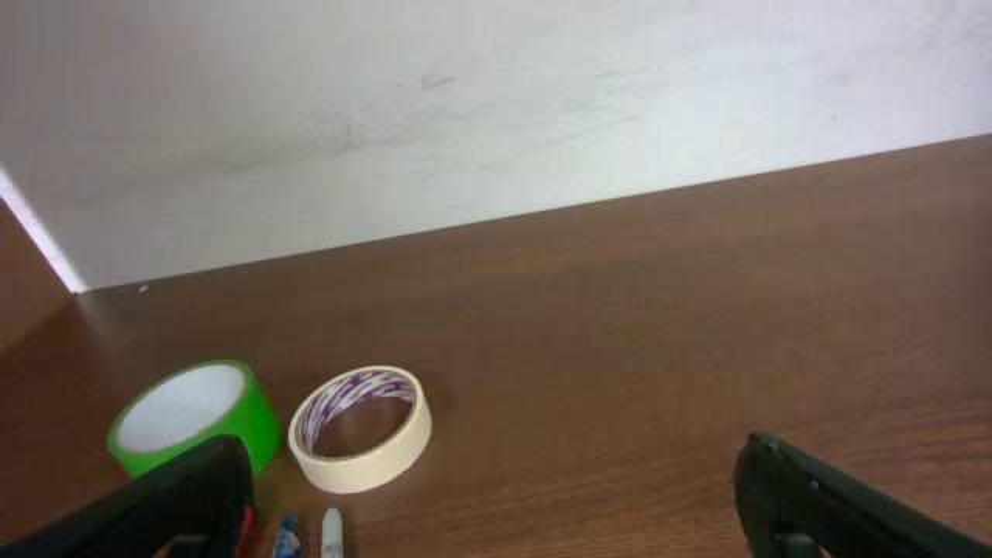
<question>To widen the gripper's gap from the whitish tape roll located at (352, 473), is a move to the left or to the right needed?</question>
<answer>Right</answer>
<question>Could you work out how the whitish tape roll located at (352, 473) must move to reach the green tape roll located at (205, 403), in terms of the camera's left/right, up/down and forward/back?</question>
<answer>Left: 12.5 cm / up: 2.6 cm / forward: 6.3 cm</answer>
